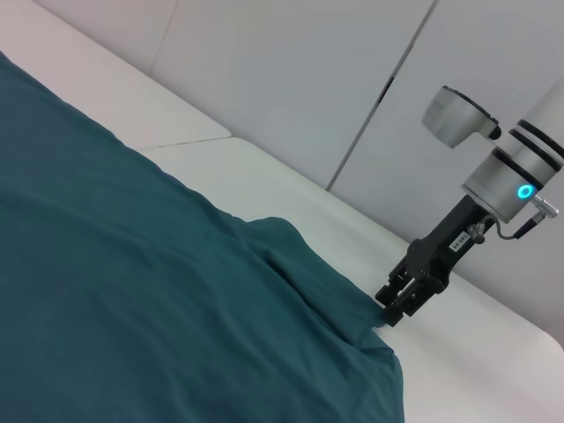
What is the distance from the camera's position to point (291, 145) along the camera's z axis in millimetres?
872

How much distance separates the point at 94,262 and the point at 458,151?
0.551 metres

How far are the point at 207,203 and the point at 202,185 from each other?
63 mm

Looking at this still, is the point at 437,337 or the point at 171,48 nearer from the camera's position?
the point at 437,337

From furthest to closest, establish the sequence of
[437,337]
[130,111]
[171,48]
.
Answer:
[171,48]
[130,111]
[437,337]

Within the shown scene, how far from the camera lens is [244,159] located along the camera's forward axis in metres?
0.801

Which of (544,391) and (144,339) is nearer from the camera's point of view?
(144,339)

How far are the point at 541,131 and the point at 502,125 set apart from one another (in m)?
0.286

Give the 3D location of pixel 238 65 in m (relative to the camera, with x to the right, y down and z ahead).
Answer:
(-0.062, -0.243, 0.879)

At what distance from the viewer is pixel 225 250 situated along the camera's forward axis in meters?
0.528

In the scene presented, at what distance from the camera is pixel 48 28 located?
90.6cm

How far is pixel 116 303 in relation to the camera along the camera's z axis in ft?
1.286

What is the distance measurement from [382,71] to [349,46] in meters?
0.064

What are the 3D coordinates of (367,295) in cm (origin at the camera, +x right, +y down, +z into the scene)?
(9.9, 8.8, 58.2)

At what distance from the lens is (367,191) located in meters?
0.839

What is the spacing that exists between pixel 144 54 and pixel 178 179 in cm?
40.8

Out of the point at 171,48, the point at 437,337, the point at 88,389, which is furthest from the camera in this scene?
the point at 171,48

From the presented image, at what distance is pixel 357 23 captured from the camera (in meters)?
0.790

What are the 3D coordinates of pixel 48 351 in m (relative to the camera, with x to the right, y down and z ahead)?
(-0.137, 0.083, 0.327)

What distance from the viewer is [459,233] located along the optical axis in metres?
0.512

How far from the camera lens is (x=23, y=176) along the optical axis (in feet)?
1.572

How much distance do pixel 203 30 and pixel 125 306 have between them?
2.032ft
